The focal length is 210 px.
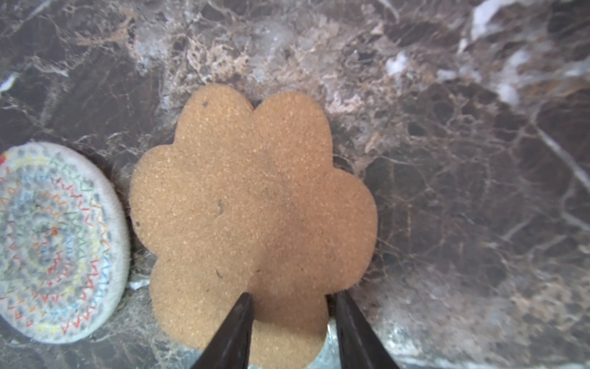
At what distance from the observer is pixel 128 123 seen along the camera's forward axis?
0.109 m

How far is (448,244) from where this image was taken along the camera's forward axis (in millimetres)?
89

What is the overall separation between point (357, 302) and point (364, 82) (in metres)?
0.093

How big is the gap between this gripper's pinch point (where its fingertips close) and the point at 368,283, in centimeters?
3.7

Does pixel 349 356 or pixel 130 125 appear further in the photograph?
pixel 130 125

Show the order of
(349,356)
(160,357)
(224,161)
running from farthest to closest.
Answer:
(160,357) > (224,161) > (349,356)

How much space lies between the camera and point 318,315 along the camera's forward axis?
0.095m

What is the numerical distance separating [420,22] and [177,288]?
0.159 m

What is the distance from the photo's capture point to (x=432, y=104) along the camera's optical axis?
8.6 cm

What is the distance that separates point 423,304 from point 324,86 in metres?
0.101

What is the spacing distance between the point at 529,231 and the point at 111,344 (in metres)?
0.217

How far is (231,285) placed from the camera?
100 millimetres

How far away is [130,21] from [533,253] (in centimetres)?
20.8

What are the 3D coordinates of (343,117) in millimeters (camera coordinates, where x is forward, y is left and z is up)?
(92, -22, 27)

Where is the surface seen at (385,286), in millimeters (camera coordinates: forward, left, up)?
(94, -42, -44)

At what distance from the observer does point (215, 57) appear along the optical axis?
3.89 inches

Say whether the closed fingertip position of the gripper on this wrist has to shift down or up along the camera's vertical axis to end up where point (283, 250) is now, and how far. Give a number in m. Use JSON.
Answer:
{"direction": "up", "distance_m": 0.022}

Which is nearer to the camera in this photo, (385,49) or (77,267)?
(385,49)

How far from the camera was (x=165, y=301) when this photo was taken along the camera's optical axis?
0.107 meters

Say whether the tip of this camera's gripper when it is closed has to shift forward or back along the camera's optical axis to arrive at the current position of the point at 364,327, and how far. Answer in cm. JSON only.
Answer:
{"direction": "back", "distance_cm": 2.5}

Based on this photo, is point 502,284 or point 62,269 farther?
point 62,269

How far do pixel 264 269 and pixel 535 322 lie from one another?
115 millimetres

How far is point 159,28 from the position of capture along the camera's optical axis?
102 millimetres

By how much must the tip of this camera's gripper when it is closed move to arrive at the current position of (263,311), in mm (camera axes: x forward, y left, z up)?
(4, 13, -6)

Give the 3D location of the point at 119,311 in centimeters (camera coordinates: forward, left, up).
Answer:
(11.8, 9.9, -6.8)

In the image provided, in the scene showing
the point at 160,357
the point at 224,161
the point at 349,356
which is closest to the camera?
the point at 349,356

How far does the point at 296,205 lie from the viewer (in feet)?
0.302
